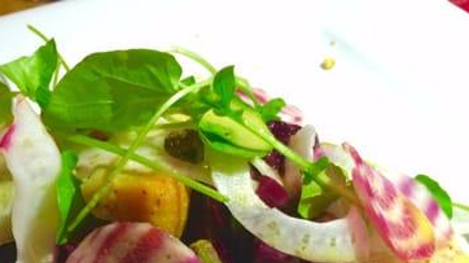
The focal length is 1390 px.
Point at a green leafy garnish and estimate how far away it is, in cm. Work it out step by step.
Position in the image: (113, 91)
Opposite edges: (43, 114), (180, 68)
Span in pixels = sqrt((180 - 43)^2 + (114 - 68)^2) = 145 px
Actual span ≈ 3.2 cm
Depth = focal length * actual span / span in pixels = 1390 * 3.2 / 145 = 30.7 cm
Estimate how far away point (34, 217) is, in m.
0.30
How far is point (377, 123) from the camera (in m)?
0.36
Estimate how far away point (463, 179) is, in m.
0.35
